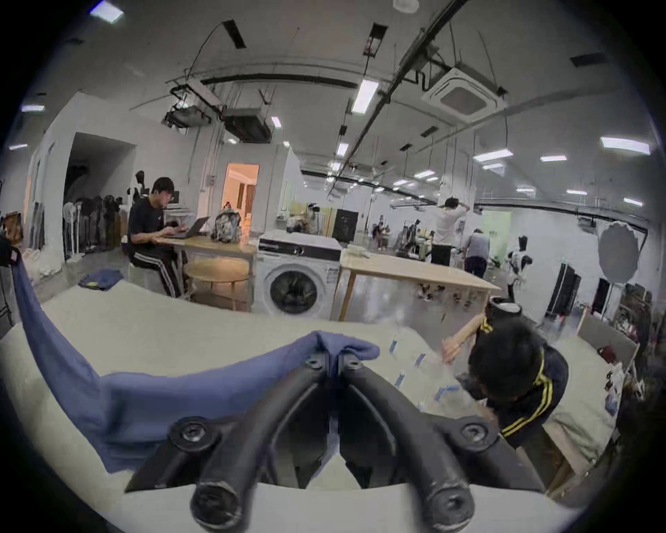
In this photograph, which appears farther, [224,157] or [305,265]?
[224,157]

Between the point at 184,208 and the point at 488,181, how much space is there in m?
10.509

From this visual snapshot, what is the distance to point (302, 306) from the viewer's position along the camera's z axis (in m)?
1.504

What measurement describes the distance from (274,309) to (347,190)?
266.34 inches

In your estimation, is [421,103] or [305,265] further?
[421,103]

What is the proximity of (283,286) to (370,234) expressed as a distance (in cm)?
643.3

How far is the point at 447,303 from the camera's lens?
10.843 feet

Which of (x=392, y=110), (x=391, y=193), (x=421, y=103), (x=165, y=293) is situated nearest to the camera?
(x=165, y=293)

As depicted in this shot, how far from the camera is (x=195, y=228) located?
1.422 metres

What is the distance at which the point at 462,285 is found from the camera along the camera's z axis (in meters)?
1.516

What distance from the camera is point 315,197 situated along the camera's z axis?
727.2 cm

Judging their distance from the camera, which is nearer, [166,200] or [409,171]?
[166,200]

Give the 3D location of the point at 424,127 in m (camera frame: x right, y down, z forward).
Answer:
(3.250, -4.948, 5.410)

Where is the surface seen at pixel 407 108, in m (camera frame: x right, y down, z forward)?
(2.266, -4.821, 4.444)

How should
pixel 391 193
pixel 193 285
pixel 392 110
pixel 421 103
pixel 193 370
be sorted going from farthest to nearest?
pixel 391 193
pixel 392 110
pixel 421 103
pixel 193 285
pixel 193 370

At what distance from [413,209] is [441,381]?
24.361 feet

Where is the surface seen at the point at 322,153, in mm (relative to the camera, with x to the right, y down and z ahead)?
(-402, -4355, 6799)

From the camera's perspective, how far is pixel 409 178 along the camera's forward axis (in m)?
7.276

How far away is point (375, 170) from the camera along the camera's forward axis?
24.078ft

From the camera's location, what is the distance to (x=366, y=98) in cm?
276.6

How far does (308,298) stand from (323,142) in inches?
276.85

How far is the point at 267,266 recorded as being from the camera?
133.0 cm

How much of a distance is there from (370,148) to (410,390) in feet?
27.424
